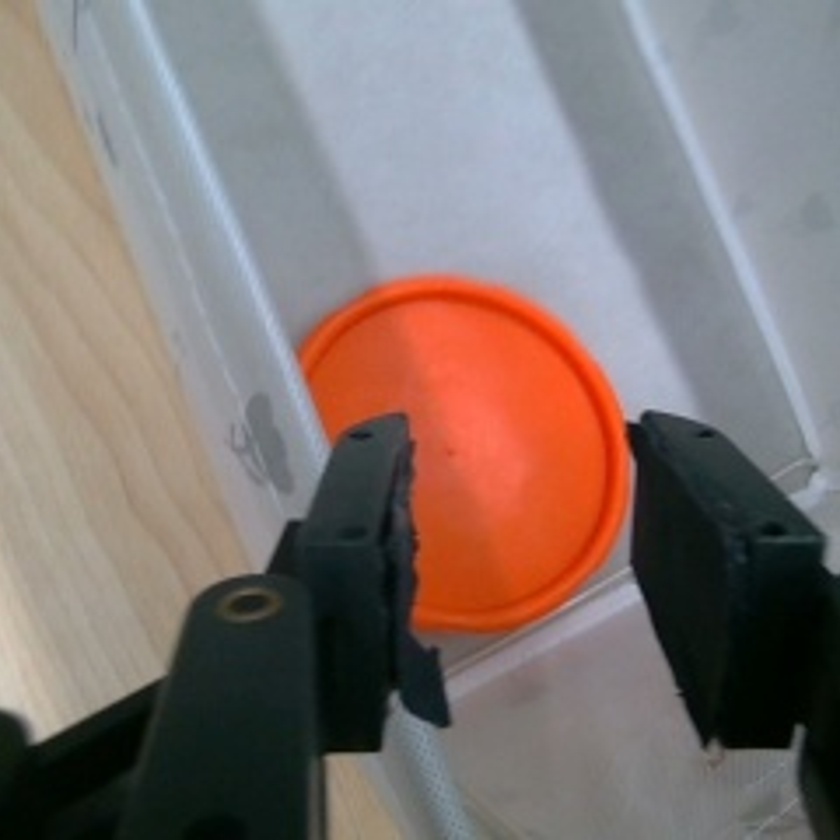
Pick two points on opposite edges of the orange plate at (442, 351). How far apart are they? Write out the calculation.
Actual size ≈ 14.4 cm
Opposite edges: (407, 281), (558, 601)
Size in the image = √((558 - 407)² + (601 - 281)²) = 354 px
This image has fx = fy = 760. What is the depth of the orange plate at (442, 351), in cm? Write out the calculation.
Depth = focal length × actual size / size in the image = 760 × 14.4 / 354 = 30.9 cm
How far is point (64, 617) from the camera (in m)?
0.280
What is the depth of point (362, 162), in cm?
33.5
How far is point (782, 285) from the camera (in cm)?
37.3
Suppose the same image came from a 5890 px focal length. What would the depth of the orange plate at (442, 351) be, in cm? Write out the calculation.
Depth = focal length × actual size / size in the image = 5890 × 14.4 / 354 = 239.6 cm
